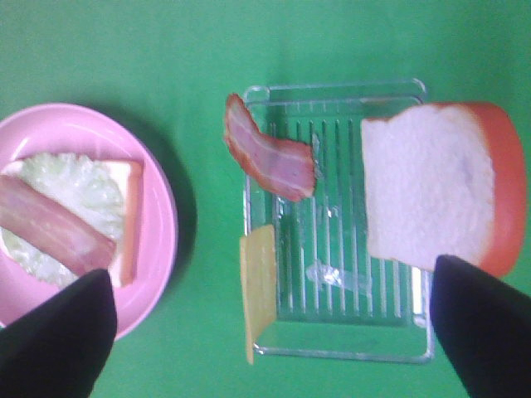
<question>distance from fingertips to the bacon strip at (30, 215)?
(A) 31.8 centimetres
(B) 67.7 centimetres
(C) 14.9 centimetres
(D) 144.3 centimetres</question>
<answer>A</answer>
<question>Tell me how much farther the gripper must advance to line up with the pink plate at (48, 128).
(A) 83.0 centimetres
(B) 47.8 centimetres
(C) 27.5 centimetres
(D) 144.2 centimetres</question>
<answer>C</answer>
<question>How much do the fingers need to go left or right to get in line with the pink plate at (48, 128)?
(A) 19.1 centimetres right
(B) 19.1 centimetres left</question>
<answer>B</answer>
